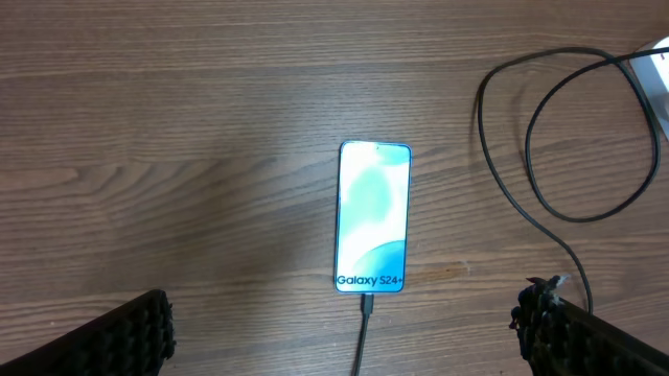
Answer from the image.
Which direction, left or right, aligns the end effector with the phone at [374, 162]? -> Right
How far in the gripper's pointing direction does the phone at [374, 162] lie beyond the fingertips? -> About 258 mm
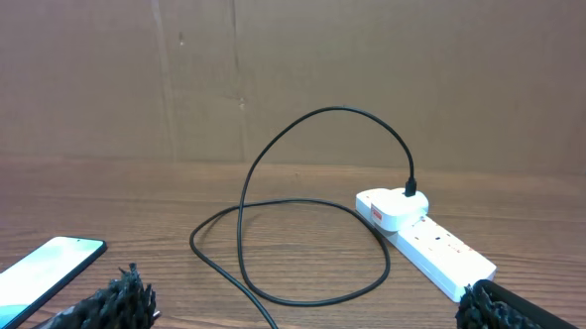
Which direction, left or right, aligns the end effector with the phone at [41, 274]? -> Left
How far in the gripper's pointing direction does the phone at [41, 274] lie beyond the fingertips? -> About 195 mm
